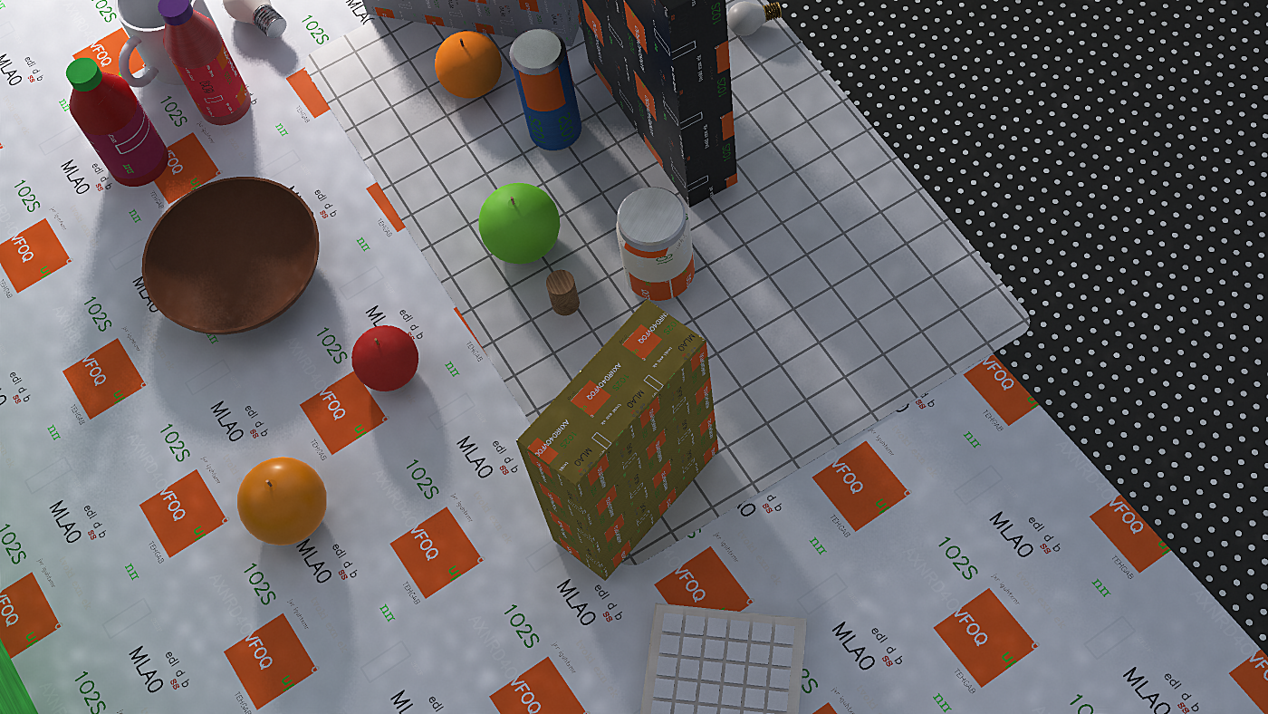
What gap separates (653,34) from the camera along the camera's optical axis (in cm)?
143.1

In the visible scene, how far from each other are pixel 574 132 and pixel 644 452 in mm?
432

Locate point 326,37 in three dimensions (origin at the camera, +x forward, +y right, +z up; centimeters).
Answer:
(176.2, -32.4, 33.6)

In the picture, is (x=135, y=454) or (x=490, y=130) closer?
(x=135, y=454)

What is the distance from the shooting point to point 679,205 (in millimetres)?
1503

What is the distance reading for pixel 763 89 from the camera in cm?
167.9

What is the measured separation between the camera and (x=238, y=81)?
1.695 metres

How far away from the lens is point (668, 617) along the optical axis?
1.423 m

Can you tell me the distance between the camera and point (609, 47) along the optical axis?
159.8 centimetres

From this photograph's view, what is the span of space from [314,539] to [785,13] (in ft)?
5.458

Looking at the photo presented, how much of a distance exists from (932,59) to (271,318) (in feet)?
5.155

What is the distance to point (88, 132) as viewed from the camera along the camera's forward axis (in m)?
1.617

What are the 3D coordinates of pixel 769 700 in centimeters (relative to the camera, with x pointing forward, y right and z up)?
(138.3, 11.2, -28.4)

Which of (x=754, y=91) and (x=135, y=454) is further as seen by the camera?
(x=754, y=91)

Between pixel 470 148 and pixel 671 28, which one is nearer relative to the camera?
pixel 671 28

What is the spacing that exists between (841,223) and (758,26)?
0.239 m

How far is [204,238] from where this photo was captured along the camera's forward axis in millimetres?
1649

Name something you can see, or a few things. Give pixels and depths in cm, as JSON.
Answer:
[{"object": "bottle", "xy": [204, 62], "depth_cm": 163.4}, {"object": "bulb", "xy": [257, 15], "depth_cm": 174.0}]
